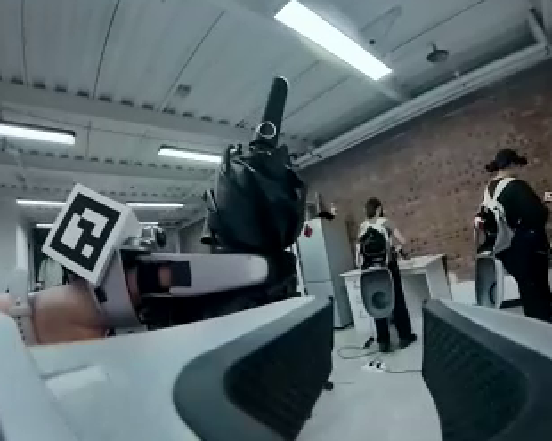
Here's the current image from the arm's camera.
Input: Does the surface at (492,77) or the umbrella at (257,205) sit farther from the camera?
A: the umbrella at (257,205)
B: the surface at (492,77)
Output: B
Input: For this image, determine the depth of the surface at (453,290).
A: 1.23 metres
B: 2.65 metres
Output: B
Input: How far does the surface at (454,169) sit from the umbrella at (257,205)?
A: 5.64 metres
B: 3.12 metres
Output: B
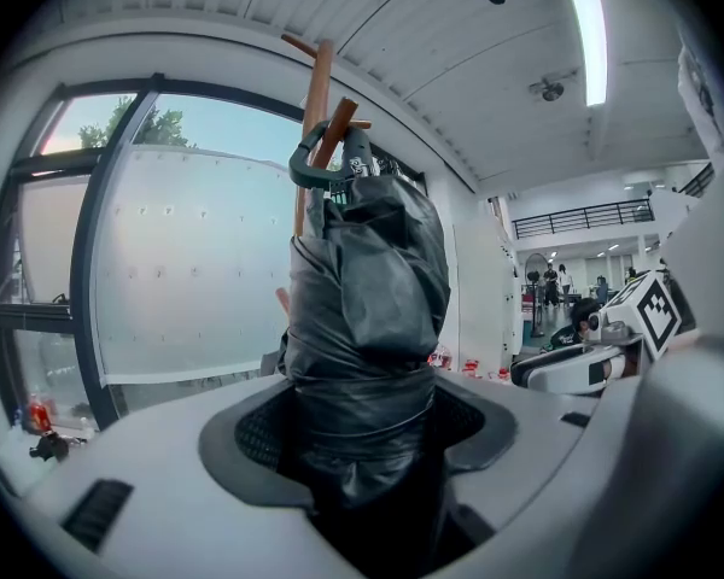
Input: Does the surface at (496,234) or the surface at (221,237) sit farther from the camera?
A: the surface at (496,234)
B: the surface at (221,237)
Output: A
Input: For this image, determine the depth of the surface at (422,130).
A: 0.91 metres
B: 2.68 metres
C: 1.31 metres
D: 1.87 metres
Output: C
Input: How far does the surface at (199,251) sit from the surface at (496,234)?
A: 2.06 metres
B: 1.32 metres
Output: A
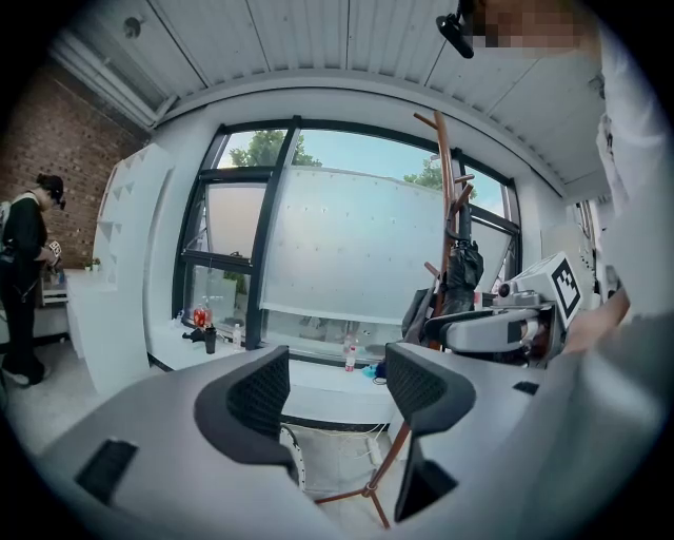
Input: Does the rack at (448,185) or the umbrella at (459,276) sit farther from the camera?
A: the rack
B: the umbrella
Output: A
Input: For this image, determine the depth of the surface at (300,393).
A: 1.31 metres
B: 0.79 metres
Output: B
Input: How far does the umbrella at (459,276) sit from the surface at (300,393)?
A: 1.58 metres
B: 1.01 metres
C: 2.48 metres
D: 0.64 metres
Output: B
